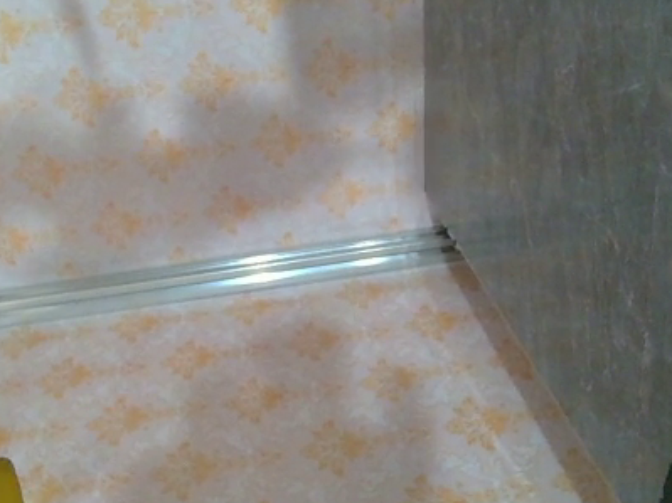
The camera is separated from the spot at (266, 407) by 23.4 inches.
As the crow flies, the spot at (138, 9) to the spot at (534, 96) is 15.2 inches.
From where the picture was taken, the spot at (448, 426) is about 22.1 inches away.
Measured from the camera, the spot at (534, 96) is 16.9 inches away.
A string stretched from the spot at (266, 407) to the spot at (389, 317) would measure 6.7 inches.
